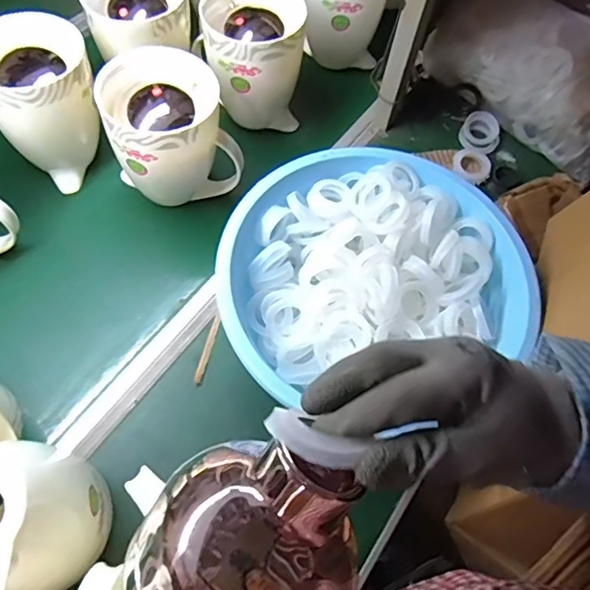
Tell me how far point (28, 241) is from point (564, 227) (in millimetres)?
762

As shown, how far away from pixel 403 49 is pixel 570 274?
1.305ft

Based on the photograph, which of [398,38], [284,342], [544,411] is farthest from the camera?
[398,38]

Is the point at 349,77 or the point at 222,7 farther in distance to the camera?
the point at 349,77

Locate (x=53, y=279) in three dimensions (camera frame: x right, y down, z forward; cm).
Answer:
(-35.0, -2.2, 76.4)

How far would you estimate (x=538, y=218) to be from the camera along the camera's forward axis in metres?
0.820

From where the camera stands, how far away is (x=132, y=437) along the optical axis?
24.99 inches

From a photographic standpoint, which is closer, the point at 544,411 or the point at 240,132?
the point at 544,411

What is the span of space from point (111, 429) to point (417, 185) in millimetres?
495

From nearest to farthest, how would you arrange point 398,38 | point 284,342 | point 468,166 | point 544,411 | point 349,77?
point 544,411 → point 284,342 → point 398,38 → point 468,166 → point 349,77

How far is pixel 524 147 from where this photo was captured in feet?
2.995

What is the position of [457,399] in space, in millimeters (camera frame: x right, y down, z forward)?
(81, 52, 264)

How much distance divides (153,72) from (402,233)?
1.266 ft

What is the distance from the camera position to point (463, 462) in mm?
264

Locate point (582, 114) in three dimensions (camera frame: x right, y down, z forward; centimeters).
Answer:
(46.2, -29.0, 84.3)

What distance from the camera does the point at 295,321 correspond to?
0.658 metres

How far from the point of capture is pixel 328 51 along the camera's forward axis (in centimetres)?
96.1

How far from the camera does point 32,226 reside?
77.7cm

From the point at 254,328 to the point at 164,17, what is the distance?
463 mm

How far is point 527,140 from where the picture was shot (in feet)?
3.002

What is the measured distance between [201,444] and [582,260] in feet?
1.737

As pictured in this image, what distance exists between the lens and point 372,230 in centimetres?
65.9

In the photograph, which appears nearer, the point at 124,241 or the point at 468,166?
the point at 124,241
